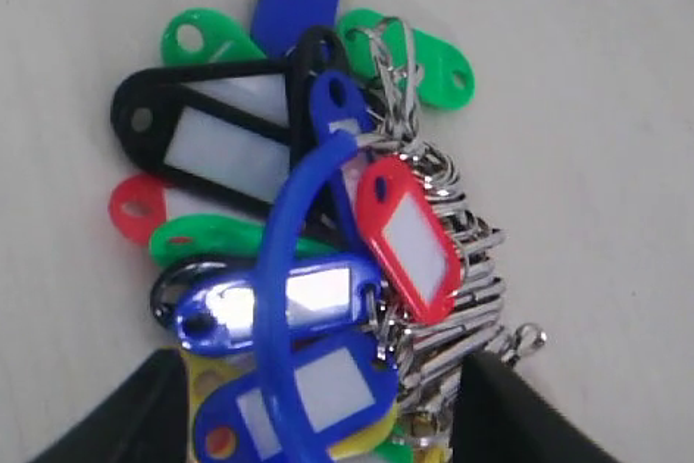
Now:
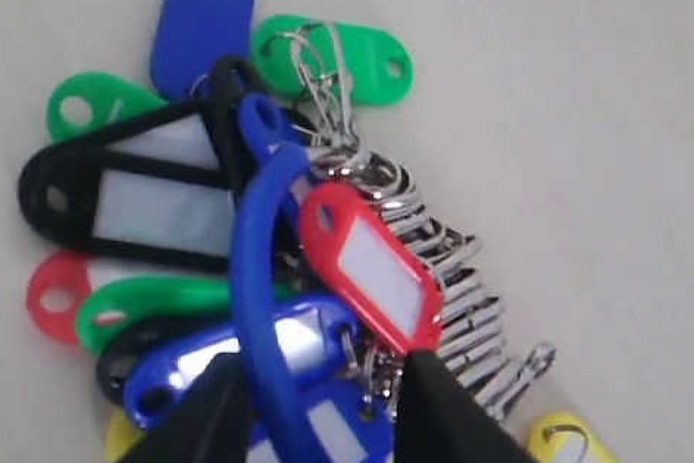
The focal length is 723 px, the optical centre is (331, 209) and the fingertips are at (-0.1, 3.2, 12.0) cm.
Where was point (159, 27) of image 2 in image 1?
out of view
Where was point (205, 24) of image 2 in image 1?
out of view
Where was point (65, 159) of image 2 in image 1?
[152, 89]
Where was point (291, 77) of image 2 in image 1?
[368, 63]
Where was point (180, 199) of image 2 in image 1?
[247, 146]
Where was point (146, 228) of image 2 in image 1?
[212, 165]
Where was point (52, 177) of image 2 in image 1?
[139, 101]
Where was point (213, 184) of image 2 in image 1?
[280, 140]
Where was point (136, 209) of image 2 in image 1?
[206, 147]
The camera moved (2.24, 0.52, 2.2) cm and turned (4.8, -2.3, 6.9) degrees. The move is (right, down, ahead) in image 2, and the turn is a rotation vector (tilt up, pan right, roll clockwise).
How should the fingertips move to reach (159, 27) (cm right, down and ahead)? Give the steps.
In image 1: out of view, so can't triangulate
Estimated depth ≈ 16.6 cm
Right of the camera = (x - centre x) × depth / focal length = (159 - 331) × 16.6 / 723 = -3.9 cm
Down from the camera = (y - centre y) × depth / focal length = (27 - 209) × 16.6 / 723 = -4.2 cm
Offset = (right, down, depth) - fingertips = (-3.9, -4.2, 16.6) - (-0.1, 3.2, 12.0) = (-3.8, -7.4, 4.6) cm
If I closed now, would that point be between the fingertips? no
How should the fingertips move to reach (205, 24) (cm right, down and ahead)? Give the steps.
In image 1: out of view, so can't triangulate
Estimated depth ≈ 17.0 cm
Right of the camera = (x - centre x) × depth / focal length = (205 - 331) × 17.0 / 723 = -3.0 cm
Down from the camera = (y - centre y) × depth / focal length = (24 - 209) × 17.0 / 723 = -4.3 cm
Offset = (right, down, depth) - fingertips = (-3.0, -4.3, 17.0) - (-0.1, 3.2, 12.0) = (-2.9, -7.5, 5.0) cm
If I closed now, would that point be between the fingertips? no
